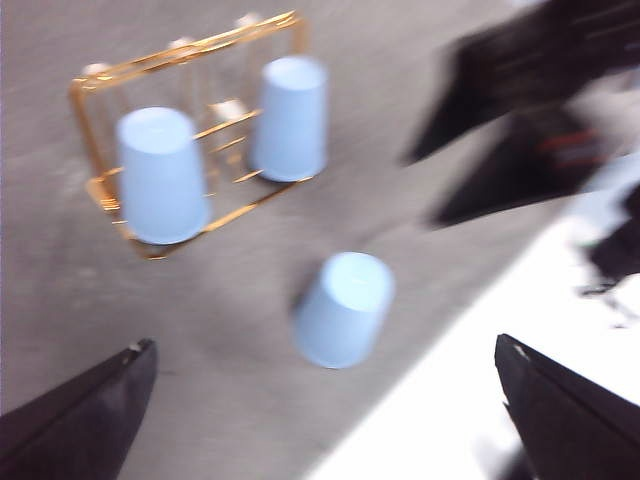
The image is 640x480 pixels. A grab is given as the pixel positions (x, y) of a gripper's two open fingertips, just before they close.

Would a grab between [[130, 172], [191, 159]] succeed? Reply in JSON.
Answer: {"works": false, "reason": "too_narrow"}

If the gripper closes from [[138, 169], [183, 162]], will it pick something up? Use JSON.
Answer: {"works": false, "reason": "too_narrow"}

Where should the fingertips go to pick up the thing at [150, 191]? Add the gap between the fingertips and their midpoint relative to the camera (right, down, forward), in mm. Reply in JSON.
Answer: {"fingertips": [[108, 170], [210, 159]], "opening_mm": 84, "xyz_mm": [-145, -66, 396]}

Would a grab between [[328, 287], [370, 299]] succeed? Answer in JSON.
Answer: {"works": false, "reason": "too_narrow"}

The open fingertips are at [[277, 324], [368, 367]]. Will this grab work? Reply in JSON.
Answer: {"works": false, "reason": "misses"}

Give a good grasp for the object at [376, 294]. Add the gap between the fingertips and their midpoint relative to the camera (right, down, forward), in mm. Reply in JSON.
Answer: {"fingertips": [[306, 277], [389, 321]], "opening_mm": 80, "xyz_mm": [17, 50, 386]}

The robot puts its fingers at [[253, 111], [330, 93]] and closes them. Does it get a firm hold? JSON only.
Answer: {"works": true}

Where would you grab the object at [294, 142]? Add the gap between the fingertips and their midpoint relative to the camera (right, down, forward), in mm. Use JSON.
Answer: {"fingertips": [[249, 104], [329, 94]], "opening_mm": 87, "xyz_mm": [-38, -146, 469]}

